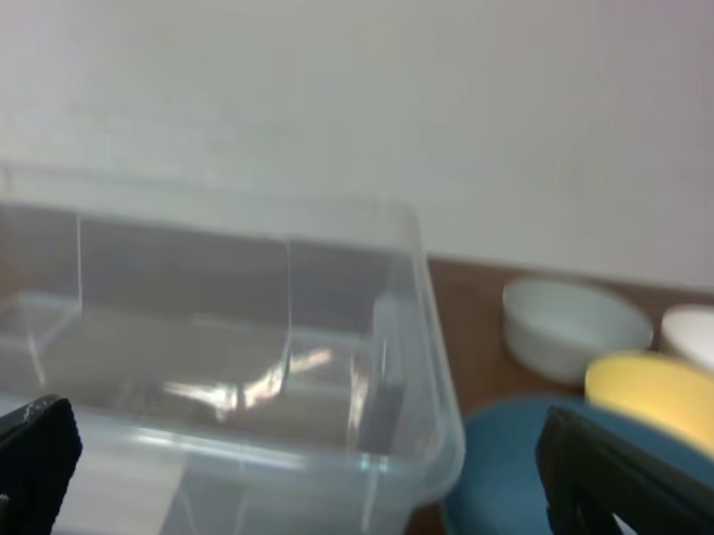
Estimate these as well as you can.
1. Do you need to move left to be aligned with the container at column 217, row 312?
Yes.
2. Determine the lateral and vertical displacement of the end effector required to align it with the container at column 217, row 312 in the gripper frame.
81mm to the left; 160mm down.
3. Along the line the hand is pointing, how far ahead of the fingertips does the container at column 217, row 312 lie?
Around 326mm.
